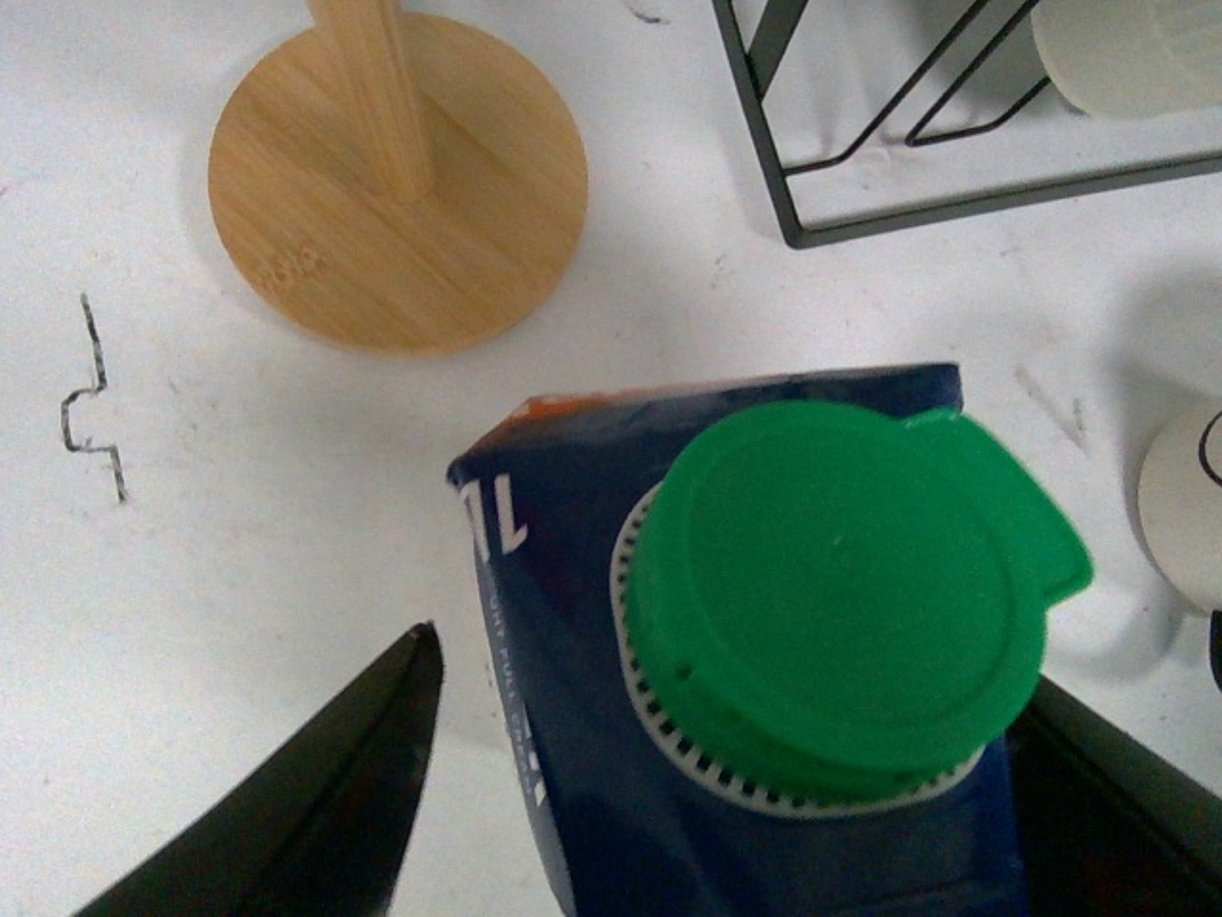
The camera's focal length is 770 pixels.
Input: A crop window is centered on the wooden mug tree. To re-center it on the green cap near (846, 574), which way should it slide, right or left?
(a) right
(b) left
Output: a
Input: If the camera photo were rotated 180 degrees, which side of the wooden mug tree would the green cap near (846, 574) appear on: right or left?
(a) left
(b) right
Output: a
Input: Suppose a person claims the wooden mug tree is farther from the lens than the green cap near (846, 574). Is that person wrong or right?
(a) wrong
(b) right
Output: b
